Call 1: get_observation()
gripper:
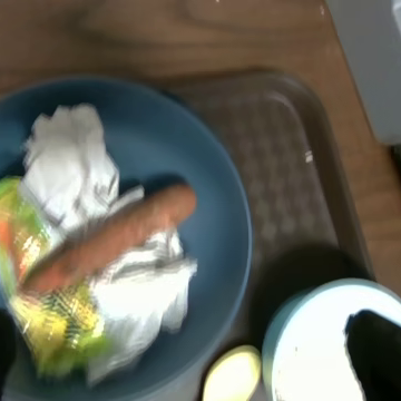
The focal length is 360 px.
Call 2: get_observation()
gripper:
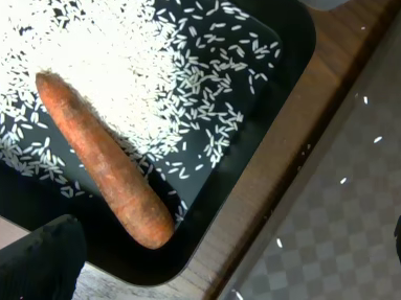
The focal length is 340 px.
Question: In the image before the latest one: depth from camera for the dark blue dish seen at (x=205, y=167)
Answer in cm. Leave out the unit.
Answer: 24.6

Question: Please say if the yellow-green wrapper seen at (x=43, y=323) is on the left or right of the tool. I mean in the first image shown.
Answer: left

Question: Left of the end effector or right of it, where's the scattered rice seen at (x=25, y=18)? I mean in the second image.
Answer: left

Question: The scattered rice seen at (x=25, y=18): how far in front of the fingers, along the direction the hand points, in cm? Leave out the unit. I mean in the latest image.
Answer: 14.7

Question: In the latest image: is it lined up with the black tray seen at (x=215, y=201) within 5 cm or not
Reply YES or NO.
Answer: NO.

